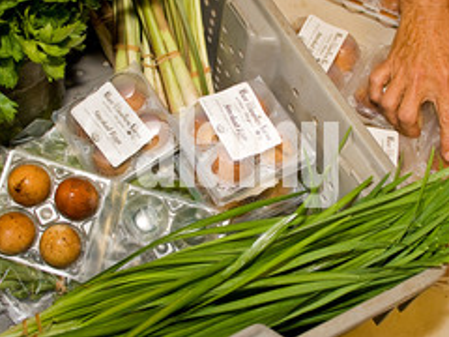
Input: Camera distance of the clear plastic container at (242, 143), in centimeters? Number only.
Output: 72.8
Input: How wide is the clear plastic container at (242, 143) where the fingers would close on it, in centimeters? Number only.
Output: 11.0
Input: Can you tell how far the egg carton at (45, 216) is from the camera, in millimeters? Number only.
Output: 787
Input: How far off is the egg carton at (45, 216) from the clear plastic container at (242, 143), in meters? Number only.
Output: 0.208
